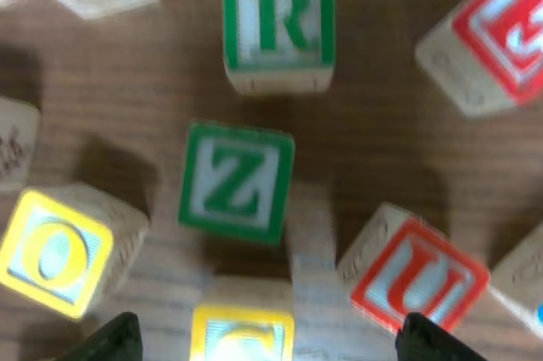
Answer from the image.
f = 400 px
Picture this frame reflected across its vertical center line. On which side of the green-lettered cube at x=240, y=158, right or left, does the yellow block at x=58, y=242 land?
Right.

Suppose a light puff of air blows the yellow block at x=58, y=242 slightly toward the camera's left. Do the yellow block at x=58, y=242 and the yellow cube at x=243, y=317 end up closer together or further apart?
Further apart.

